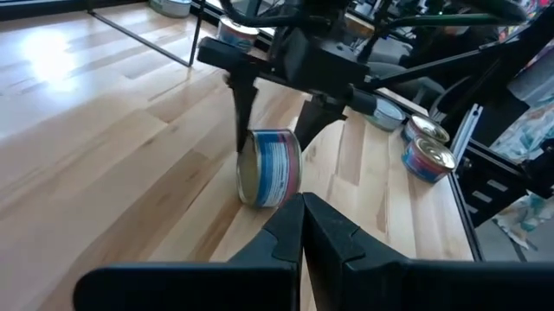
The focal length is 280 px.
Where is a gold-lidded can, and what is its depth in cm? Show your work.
Location: (428, 158)
Edges: (408, 146), (447, 172)
Span in pixels = √((447 − 408)² + (172 − 146)²) = 47 px
True span ≈ 7.7 cm
Depth = focal length × true span ÷ span in pixels = 280 × 7.7 ÷ 47 = 45.9 cm
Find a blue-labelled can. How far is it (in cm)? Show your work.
Location: (270, 155)
Edges: (269, 130), (269, 206)
Span in pixels = 206 − 130 = 76 px
True span ≈ 7.6 cm
Depth = focal length × true span ÷ span in pixels = 280 × 7.6 ÷ 76 = 28.0 cm
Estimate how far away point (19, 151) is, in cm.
25.3
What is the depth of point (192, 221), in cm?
26.8
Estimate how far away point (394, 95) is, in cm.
73.2
